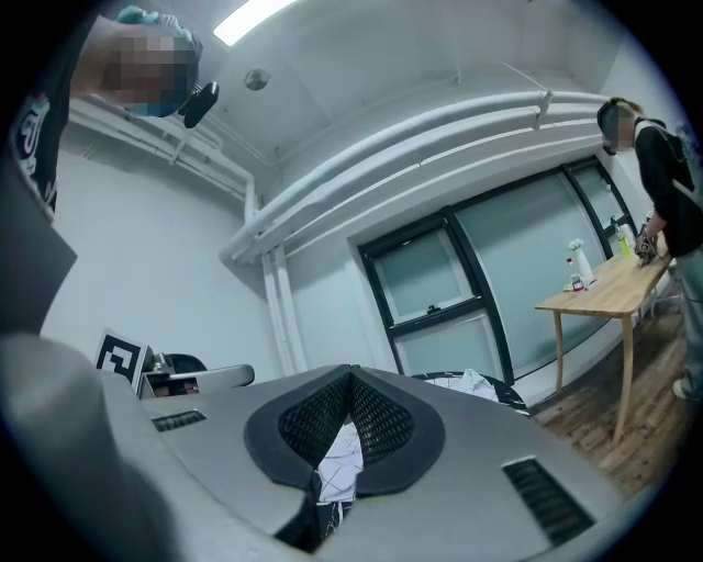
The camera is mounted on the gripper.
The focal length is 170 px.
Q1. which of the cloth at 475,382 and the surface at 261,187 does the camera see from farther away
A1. surface at 261,187

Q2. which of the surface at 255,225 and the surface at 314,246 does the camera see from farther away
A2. surface at 314,246

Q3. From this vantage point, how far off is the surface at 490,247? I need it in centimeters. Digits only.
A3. 118.5

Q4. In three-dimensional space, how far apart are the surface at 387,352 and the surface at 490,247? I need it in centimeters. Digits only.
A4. 126.7

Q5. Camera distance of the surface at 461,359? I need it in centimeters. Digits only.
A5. 119.5

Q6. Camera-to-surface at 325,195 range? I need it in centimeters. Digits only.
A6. 110.6

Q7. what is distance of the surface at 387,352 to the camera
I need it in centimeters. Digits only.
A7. 123.7

